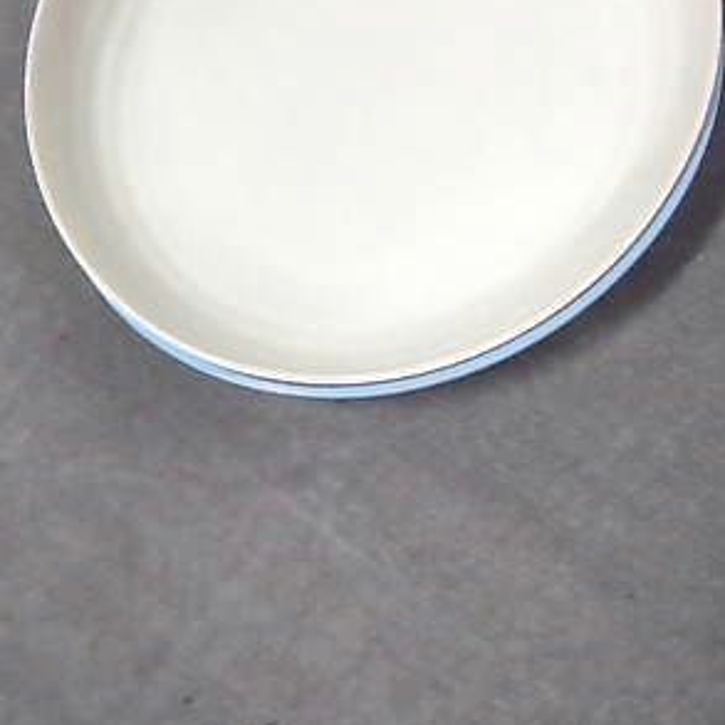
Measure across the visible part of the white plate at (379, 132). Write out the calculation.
Physical size ≈ 19.7 cm
Edge pixels: (30, 153), (706, 153)
Apparent size = 706 - 30 = 676 px
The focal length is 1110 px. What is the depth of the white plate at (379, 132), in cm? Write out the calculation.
Depth = focal length · physical size / apparent size = 1110 · 19.7 / 676 = 32.3 cm
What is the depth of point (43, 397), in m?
0.366
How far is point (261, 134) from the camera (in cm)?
35.9
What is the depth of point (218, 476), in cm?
34.3
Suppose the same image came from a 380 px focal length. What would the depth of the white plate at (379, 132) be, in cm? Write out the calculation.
Depth = focal length · physical size / apparent size = 380 · 19.7 / 676 = 11.1 cm
